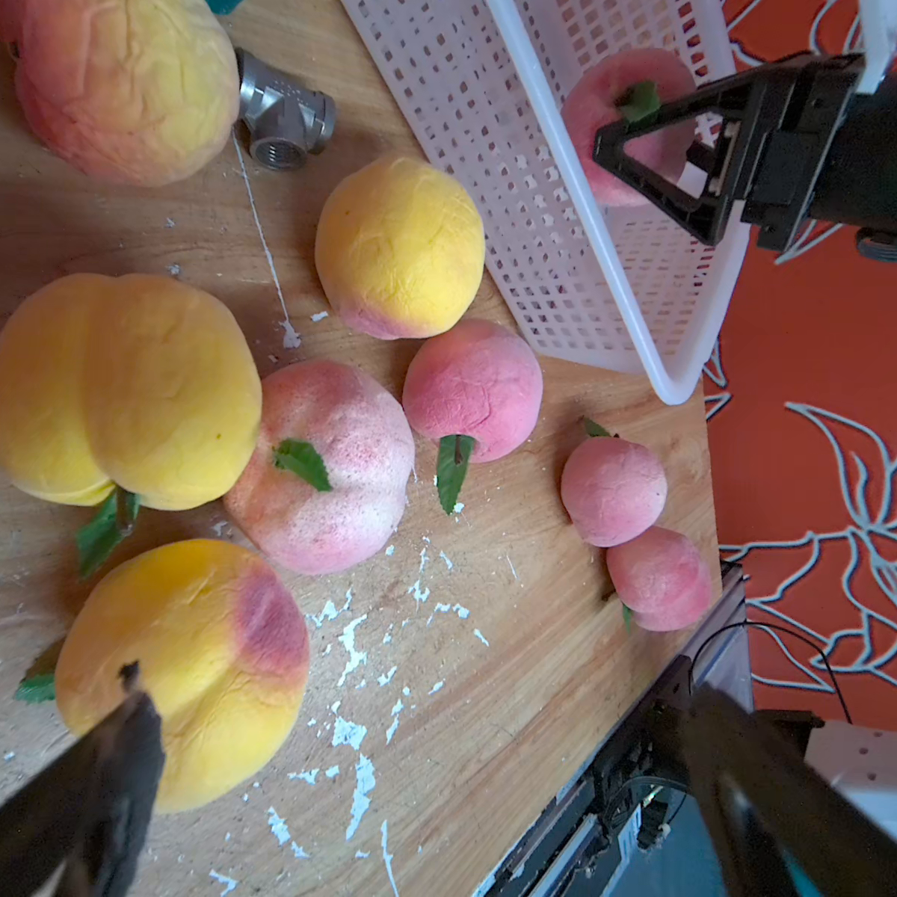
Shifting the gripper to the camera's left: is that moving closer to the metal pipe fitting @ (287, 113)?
Yes
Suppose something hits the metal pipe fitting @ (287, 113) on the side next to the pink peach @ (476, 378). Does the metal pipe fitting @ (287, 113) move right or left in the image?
Left
